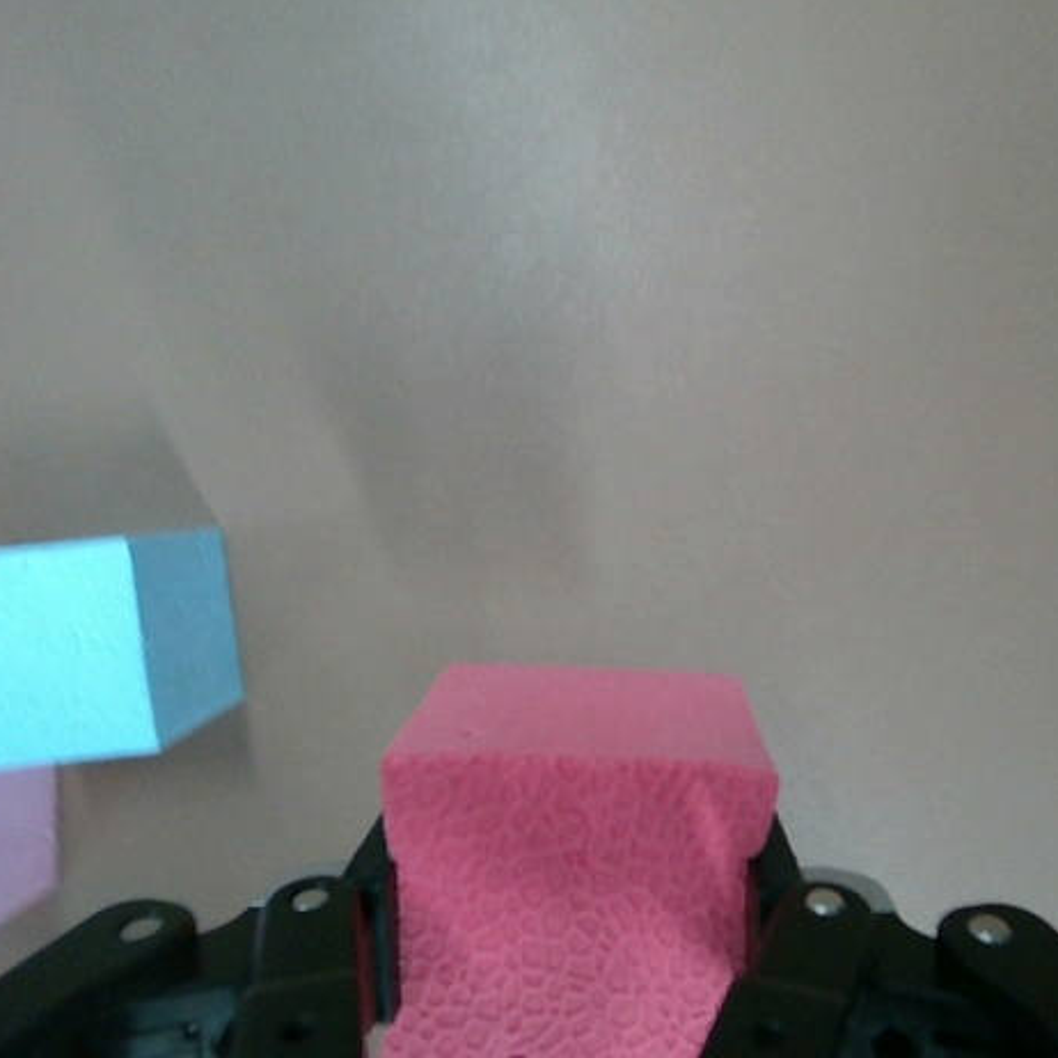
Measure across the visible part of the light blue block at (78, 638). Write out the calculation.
Real size ≈ 6.1 cm
Opposite edges: (67, 542), (92, 760)
Size in the image = √((92 - 67)² + (760 - 542)²) = 219 px
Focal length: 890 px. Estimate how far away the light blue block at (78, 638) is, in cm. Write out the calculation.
Depth = focal length · real size / size in the image = 890 · 6.1 / 219 = 24.8 cm
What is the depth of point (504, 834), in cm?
12.6
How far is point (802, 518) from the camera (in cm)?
31.0
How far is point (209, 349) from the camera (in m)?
0.30
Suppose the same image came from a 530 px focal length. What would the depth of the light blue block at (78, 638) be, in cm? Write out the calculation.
Depth = focal length · real size / size in the image = 530 · 6.1 / 219 = 14.8 cm
